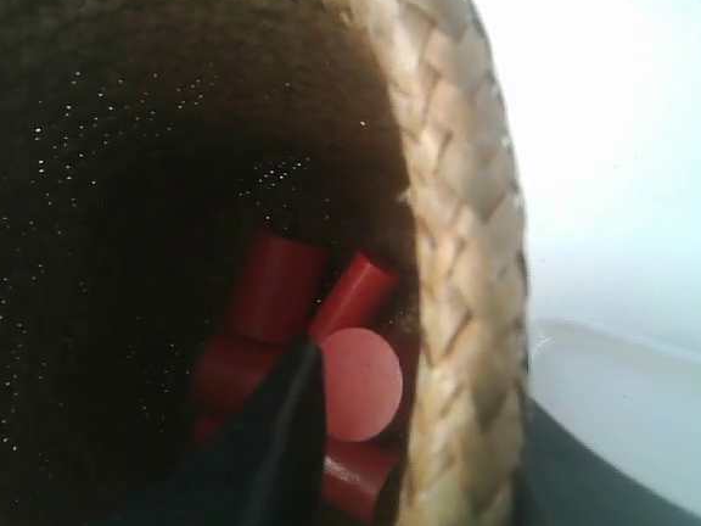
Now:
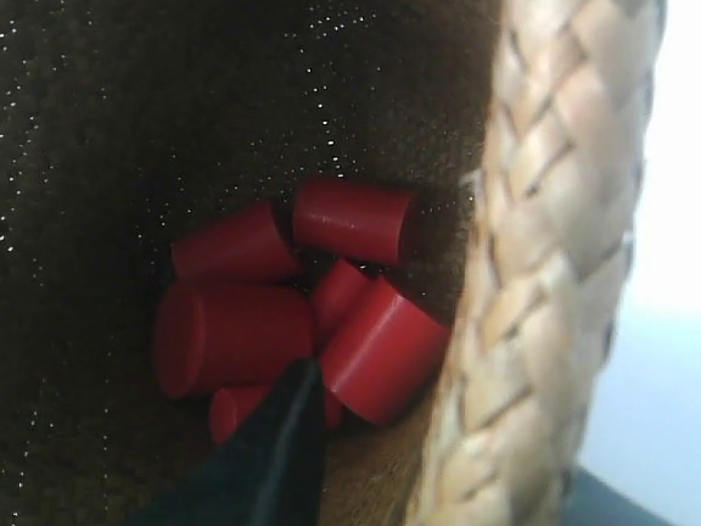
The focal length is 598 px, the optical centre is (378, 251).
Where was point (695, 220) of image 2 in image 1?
[593, 413]
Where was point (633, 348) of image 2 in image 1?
out of view
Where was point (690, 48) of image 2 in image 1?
[571, 179]
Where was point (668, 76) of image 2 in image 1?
[551, 223]
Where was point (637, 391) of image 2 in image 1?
out of view
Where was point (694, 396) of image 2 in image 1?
out of view
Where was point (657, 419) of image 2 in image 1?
out of view
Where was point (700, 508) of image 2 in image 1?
out of view
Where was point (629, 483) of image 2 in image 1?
out of view
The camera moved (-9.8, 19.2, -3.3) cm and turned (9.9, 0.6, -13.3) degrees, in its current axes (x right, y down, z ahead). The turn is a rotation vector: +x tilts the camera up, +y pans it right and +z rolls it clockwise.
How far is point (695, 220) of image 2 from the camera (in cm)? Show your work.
Match in image 1: (593, 413)
Lens distortion: small
With the camera's turn undone = (593, 413) rotated by (-9.9, -0.6, 13.3) degrees = (543, 578)
Parallax in y = 578 − 220 = 358 px
Pixels from centre = 578 − 251 = 327 px
Depth = (focal length × move down − pixels from centre × move ahead) / parallax = (598 × 19.2 − 327 × (-3.3)) / 358 = (11481.6 − (-1079.1)) / 358 = 12560.7 / 358 = 35.1 cm
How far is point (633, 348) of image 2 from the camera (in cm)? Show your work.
Match in image 1: out of view, so can't triangulate
Estimated depth ≈ 32.2 cm
